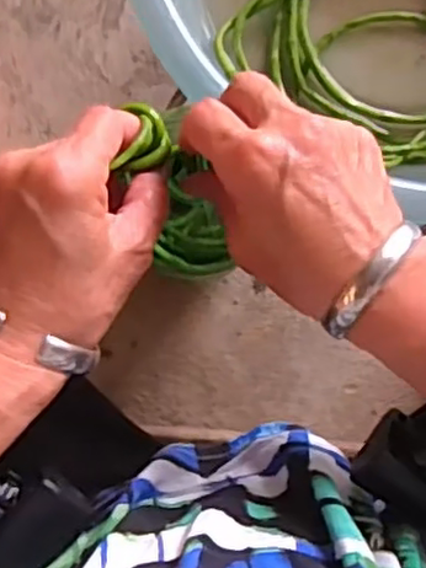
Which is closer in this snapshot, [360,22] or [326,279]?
[326,279]

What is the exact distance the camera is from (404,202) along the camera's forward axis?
39.0 cm

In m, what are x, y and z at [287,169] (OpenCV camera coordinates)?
(0.030, -0.046, 0.303)

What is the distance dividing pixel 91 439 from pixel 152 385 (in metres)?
0.329

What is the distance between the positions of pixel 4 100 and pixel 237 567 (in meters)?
0.536

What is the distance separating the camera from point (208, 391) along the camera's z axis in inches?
28.16

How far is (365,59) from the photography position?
0.487 meters

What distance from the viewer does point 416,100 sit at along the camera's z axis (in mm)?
495

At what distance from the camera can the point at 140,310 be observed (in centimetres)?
70.4

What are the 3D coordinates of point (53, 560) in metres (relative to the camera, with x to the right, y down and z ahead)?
(-0.066, 0.114, 0.333)

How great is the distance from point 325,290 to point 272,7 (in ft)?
0.797

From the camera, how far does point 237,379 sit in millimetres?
720

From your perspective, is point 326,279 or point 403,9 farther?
point 403,9

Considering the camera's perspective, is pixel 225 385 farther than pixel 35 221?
Yes

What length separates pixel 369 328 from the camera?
307 mm

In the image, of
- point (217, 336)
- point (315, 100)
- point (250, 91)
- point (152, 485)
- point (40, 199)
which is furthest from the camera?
point (217, 336)

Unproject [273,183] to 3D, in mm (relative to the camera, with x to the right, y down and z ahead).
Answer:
(24, -40, 302)

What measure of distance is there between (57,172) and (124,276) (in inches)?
2.07

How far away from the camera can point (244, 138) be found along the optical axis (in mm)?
303

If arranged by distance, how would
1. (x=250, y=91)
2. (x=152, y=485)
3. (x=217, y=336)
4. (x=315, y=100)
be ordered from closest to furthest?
(x=250, y=91), (x=152, y=485), (x=315, y=100), (x=217, y=336)

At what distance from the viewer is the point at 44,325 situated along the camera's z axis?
12.14 inches

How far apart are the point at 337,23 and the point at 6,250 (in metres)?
0.286

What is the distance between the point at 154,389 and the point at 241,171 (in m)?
0.441
